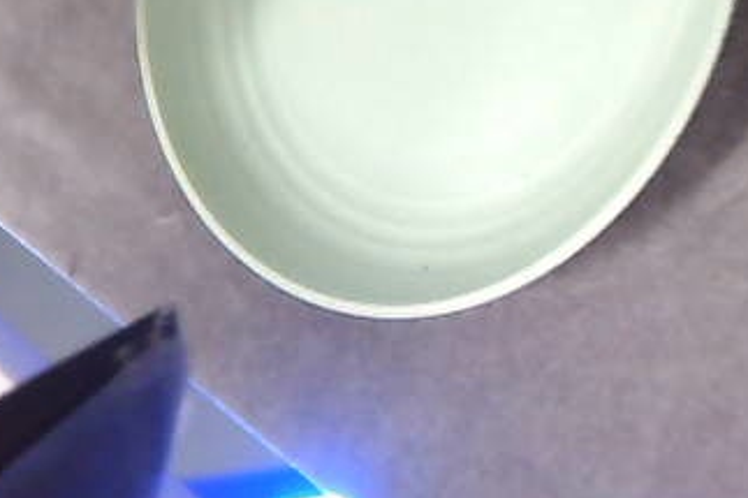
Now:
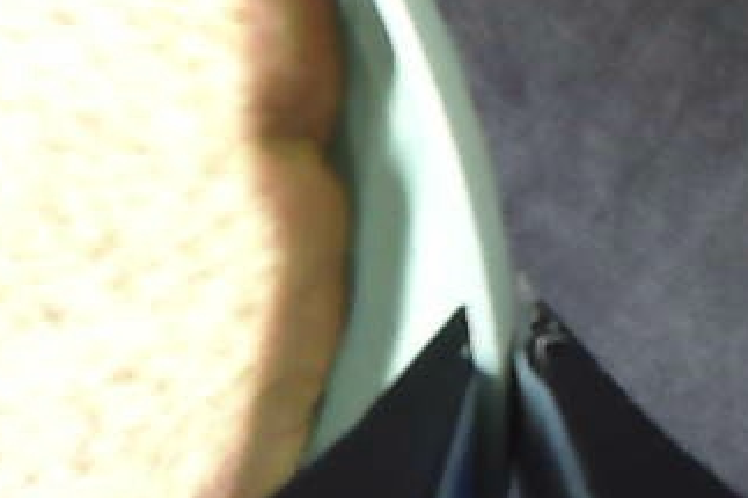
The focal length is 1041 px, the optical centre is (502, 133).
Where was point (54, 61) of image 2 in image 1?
out of view
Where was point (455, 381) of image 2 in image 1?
on the gripper
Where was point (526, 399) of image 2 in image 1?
on the gripper
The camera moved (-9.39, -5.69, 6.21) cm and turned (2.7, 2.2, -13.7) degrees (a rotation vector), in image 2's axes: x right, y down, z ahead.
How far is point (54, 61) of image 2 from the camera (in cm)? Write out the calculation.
In image 1: out of view, so can't triangulate
Estimated depth ≈ 16.1 cm
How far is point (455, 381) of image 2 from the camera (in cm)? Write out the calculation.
In image 1: it moves with the camera, so can't triangulate
Estimated depth ≈ 10.8 cm
